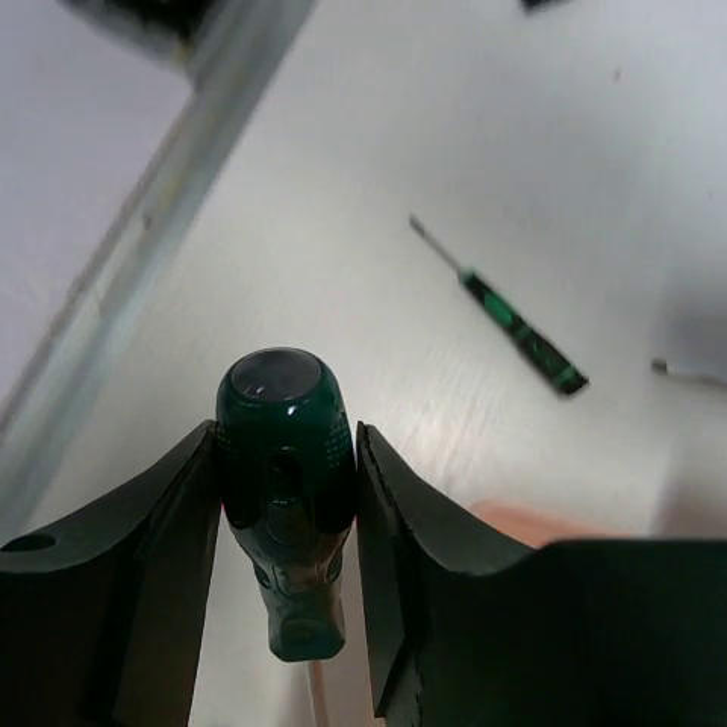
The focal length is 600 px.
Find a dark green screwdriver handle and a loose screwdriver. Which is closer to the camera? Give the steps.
Dark green screwdriver handle: pixel (280, 396), depth ≈ 12.1 cm
Loose screwdriver: pixel (514, 327), depth ≈ 36.3 cm
Comparison: 12.1 < 36.3
Answer: dark green screwdriver handle
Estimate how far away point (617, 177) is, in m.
0.391
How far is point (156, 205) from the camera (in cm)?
37.5
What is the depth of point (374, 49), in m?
0.403
